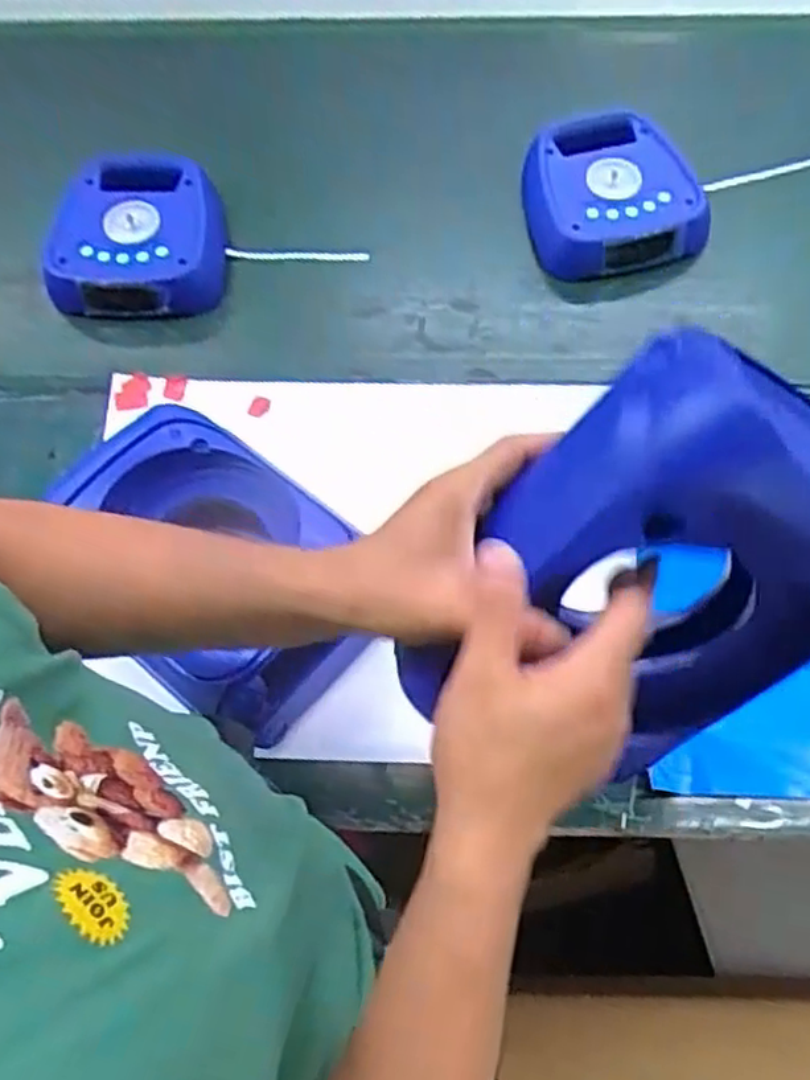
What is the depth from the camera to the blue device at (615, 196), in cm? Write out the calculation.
Edge pixels: (520, 196), (708, 197)
Physical size across the line of sight ≈ 17.8 cm
Size in pixels = sqrt((708 - 520)^2 + (197 - 196)^2) = 188 px
Focal length ≈ 880 px
Depth = focal length * physical size / size in pixels = 880 * 17.8 / 188 = 83.3 cm
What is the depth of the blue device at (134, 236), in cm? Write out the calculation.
Edge pixels: (44, 239), (227, 239)
Physical size across the line of sight ≈ 16.8 cm
Size in pixels = 227 - 44 = 183 px
Depth = focal length * physical size / size in pixels = 880 * 16.8 / 183 = 80.8 cm
